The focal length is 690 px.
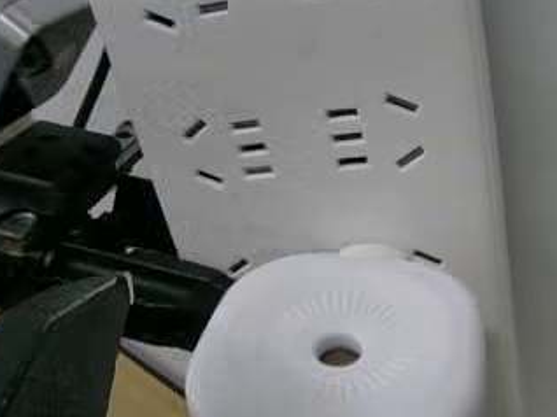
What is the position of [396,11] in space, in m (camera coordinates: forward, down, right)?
(0.134, -0.039, 0.023)

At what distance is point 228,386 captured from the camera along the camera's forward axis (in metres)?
0.120

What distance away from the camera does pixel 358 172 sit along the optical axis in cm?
15.4

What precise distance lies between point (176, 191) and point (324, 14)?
2.33 inches

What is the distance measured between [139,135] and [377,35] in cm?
6.2

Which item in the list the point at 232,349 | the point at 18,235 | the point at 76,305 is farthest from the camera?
the point at 18,235

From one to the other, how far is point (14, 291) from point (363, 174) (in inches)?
4.22

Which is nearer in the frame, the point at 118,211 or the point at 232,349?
the point at 232,349

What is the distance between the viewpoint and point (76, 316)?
8.5 cm

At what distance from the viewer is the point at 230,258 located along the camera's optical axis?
0.580 ft

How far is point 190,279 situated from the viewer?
6.95 inches

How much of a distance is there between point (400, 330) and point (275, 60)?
0.203ft

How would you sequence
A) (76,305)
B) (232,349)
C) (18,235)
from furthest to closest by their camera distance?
(18,235), (232,349), (76,305)

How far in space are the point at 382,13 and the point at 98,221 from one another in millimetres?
110

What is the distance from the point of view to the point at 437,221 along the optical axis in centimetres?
15.4

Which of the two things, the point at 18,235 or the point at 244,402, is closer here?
the point at 244,402

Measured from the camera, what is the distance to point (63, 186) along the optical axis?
0.194m

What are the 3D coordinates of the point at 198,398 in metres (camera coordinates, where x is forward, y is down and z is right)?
(0.118, 0.033, -0.014)

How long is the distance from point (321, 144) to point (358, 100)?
14 mm

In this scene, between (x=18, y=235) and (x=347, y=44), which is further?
(x=18, y=235)

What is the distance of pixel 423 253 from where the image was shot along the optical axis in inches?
6.21

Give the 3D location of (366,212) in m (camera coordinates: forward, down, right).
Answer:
(0.158, 0.001, 0.020)

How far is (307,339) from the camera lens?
0.127 m
